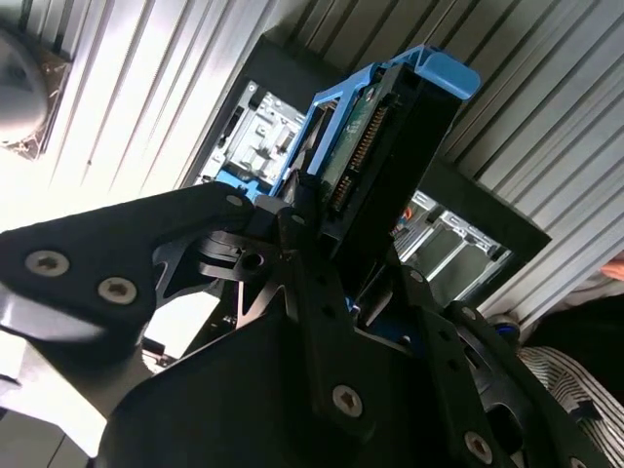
Which one is less deep in the scene, the spot at pixel (113, 220) or the spot at pixel (233, 417)? spot at pixel (233, 417)
Which one is less deep in the scene, the spot at pixel (193, 216) or the spot at pixel (370, 321)? spot at pixel (193, 216)
Which one is less deep in the scene, the spot at pixel (39, 21) or the spot at pixel (43, 281)? spot at pixel (43, 281)
how far is it the spot at pixel (39, 21) to the spot at pixel (193, 216)
In meters, please. 0.529
How far from the camera would you say the spot at pixel (300, 79) is (meters)? 0.327
The spot at pixel (300, 79) and the spot at pixel (113, 220): distance (meters)? 0.277
How far is the spot at pixel (43, 281) from the spot at pixel (233, 417) (meters)? 0.038
